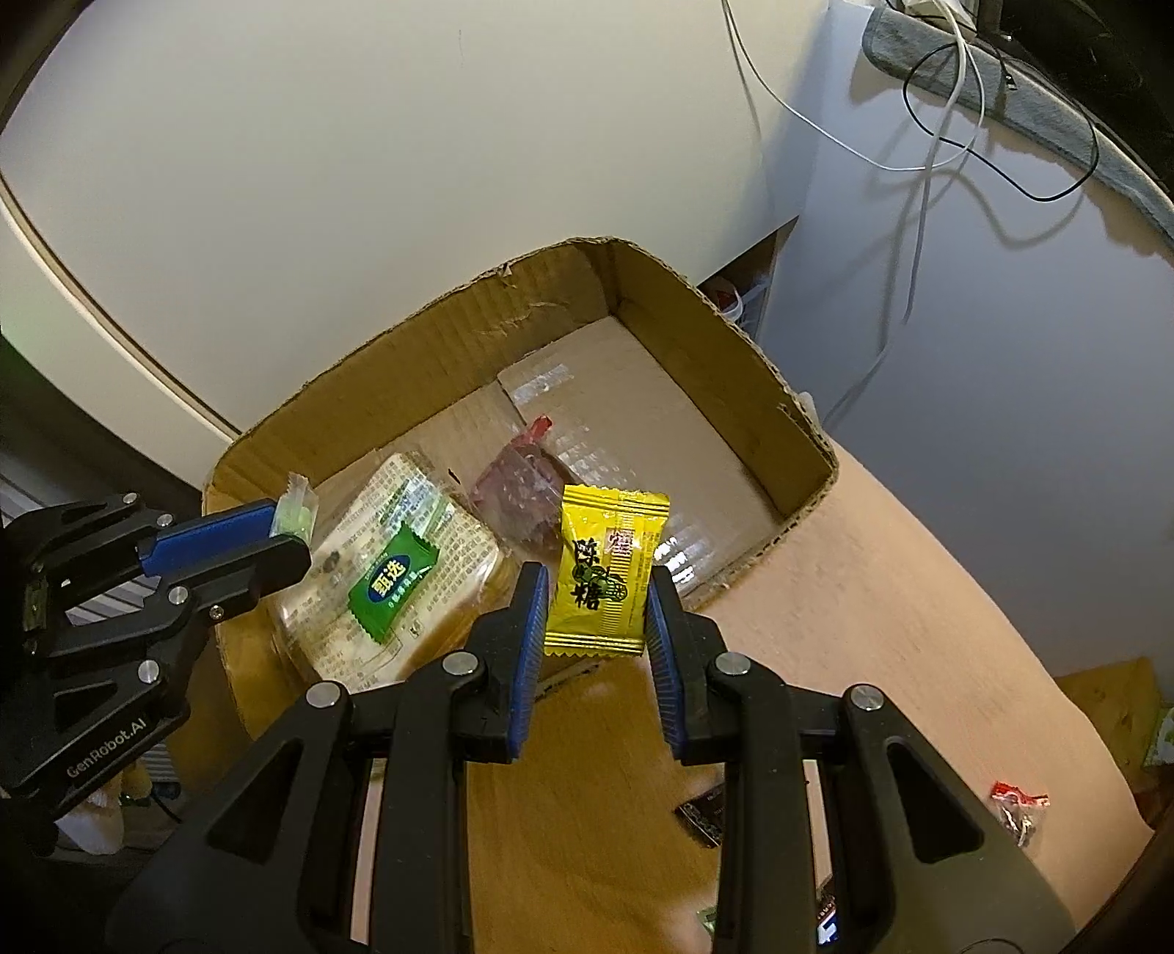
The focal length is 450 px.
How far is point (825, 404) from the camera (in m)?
0.699
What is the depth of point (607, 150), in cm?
24.9
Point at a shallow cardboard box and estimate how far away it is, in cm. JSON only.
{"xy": [434, 362], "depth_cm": 22.0}
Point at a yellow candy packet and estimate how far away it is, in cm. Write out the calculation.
Location: (609, 528)
Endpoints: (597, 654), (617, 489)
Size in the image = sqrt((617 - 597)^2 + (654 - 489)^2) = 166 px
Actual size ≈ 4.4 cm
Distance = focal length * actual size / size in the image = 450 * 4.4 / 166 = 11.9 cm
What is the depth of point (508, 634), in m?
0.088
